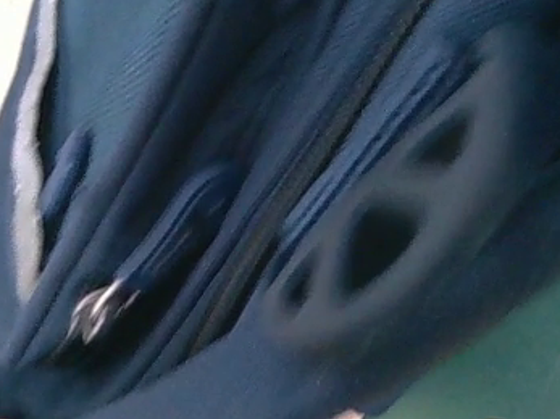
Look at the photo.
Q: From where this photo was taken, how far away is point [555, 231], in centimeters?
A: 7.9 cm
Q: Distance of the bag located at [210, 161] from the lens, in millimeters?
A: 123 mm
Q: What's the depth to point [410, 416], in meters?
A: 0.193 m
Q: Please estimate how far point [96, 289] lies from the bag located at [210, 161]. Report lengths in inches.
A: 1.4 in
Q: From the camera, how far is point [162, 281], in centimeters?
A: 12.5 cm
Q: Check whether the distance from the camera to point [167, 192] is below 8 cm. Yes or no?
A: No
